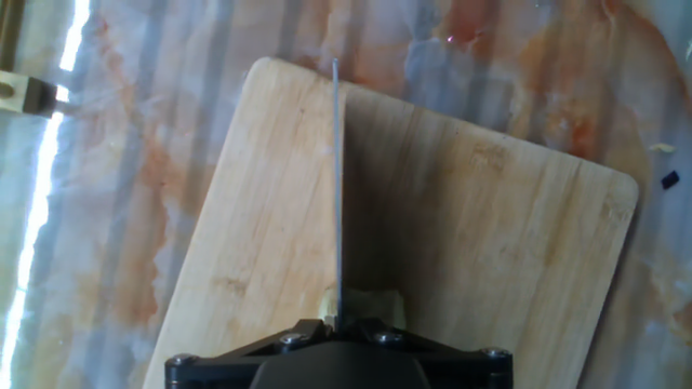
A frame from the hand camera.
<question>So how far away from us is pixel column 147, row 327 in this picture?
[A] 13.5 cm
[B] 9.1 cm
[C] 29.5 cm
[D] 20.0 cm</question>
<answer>C</answer>
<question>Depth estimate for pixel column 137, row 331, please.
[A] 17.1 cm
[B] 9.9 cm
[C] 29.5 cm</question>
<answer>C</answer>
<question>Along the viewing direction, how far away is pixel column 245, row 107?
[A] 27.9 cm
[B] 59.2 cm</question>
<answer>A</answer>
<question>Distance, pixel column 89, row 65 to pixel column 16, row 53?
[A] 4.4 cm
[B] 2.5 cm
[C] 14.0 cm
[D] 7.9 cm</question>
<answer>A</answer>
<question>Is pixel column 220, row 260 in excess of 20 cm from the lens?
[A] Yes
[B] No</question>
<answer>A</answer>
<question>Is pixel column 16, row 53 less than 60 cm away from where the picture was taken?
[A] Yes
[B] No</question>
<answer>A</answer>
